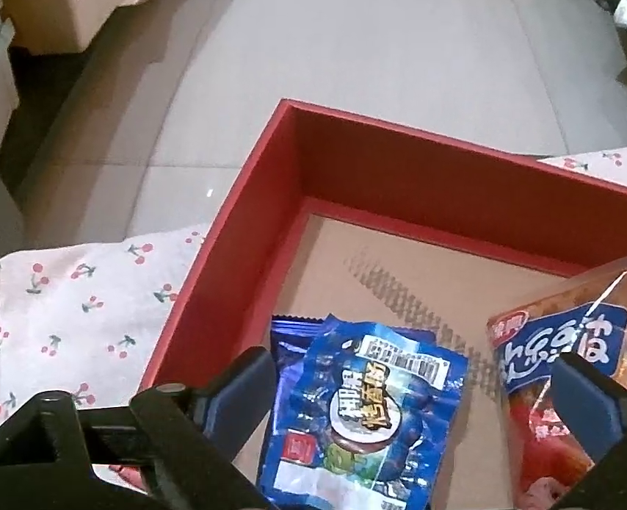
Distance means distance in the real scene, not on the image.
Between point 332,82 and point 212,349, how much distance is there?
2.124 feet

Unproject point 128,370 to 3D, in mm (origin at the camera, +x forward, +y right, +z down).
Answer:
(255, -92, 56)

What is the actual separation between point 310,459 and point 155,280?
126 mm

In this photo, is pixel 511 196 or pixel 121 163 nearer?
pixel 511 196

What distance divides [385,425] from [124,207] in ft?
1.791

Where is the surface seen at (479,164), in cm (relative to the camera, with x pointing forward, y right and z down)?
(25.3, 7.9, -4.4)

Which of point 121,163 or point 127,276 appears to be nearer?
point 127,276

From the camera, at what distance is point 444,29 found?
2.939ft

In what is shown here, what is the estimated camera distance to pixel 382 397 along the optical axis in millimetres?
218

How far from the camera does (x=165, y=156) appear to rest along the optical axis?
2.350ft

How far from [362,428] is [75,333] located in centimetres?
15.2

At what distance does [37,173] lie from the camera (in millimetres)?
551

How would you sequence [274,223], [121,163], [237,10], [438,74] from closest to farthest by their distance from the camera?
1. [274,223]
2. [121,163]
3. [438,74]
4. [237,10]

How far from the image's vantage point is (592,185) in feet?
0.780

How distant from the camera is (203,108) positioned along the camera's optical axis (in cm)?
77.0

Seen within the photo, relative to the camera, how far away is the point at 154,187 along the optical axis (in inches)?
27.07

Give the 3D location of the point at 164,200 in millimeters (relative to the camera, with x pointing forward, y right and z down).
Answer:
(676, -190, -67)

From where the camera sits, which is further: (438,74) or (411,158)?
(438,74)

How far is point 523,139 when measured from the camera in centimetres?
74.1

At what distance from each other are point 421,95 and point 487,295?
22.98 inches

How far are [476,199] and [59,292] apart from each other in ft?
0.745

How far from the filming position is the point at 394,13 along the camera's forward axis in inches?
36.28

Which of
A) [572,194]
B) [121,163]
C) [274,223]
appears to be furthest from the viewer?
[121,163]
